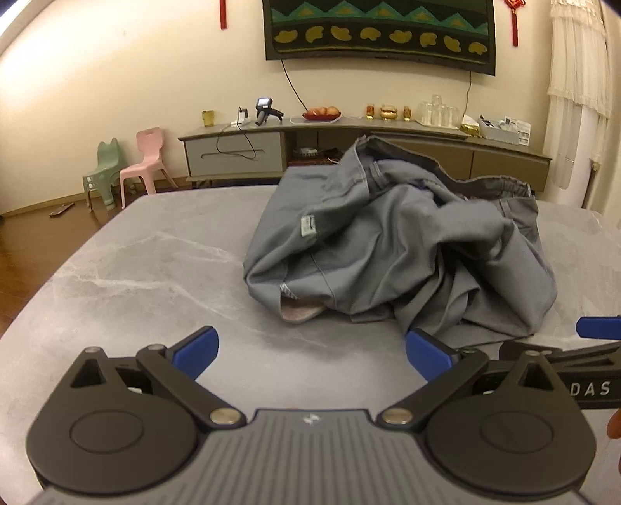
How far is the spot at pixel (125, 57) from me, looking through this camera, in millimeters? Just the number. 1394
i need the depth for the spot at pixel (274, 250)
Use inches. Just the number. 10.3
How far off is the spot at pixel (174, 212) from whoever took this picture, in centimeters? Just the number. 52.1
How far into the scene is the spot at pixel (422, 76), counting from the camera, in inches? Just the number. 55.9
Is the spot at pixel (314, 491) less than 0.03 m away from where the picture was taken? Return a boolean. false
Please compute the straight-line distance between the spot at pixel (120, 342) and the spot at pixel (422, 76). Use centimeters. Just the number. 192.6
